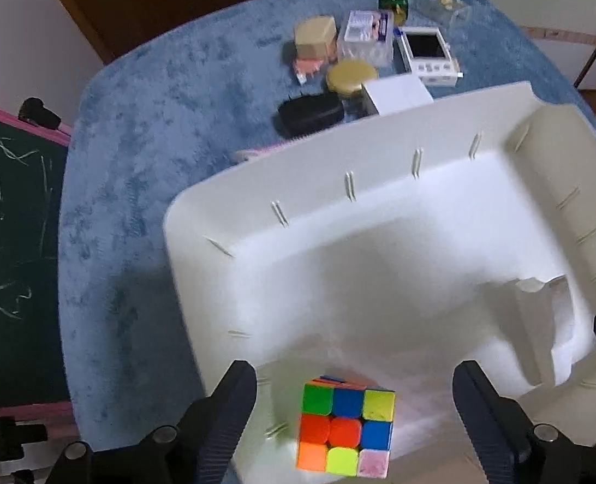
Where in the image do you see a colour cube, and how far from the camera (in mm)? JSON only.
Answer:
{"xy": [345, 424], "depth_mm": 166}

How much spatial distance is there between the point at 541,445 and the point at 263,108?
347 millimetres

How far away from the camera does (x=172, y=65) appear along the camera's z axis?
15.68 inches

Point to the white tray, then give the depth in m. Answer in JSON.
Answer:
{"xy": [197, 263], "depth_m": 0.219}

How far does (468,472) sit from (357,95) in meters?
0.33

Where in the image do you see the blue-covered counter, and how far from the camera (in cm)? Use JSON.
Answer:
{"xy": [132, 143], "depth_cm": 35.4}

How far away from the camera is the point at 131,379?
255 millimetres

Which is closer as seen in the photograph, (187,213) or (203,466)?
(203,466)

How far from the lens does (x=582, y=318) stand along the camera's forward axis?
19.8 centimetres

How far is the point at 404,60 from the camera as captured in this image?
314mm

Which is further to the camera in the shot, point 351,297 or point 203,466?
point 351,297

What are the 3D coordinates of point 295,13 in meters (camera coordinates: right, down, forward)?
(-0.017, -0.322, 0.395)

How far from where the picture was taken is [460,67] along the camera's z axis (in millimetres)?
312

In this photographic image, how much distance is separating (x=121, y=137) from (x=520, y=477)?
1.496 feet

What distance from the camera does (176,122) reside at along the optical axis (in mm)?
349

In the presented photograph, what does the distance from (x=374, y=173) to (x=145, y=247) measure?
0.706ft

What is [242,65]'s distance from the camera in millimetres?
365

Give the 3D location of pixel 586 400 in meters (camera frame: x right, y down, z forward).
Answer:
(0.203, 0.110, 0.153)

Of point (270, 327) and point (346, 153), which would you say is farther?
point (270, 327)

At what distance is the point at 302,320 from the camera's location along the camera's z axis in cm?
24.5
